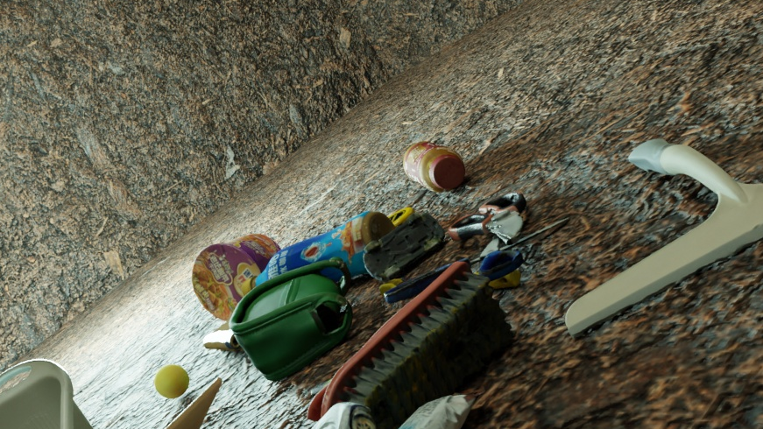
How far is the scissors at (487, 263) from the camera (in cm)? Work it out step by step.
Edges: (384, 294), (565, 223)
Real span parallel to the image plane ≈ 15.7 cm
Span in the image = √((565 − 384)² + (294 − 223)²) = 194 px
Focal length ≈ 800 px
Depth = focal length × real span ÷ span in the image = 800 × 15.7 ÷ 194 = 64.7 cm
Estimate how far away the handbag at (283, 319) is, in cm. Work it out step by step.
Edges: (242, 350), (350, 277)
Real span parallel to the image plane ≈ 13.0 cm
Span in the image = √((350 − 242)² + (350 − 277)²) = 130 px
Depth = focal length × real span ÷ span in the image = 800 × 13.0 ÷ 130 = 80.0 cm
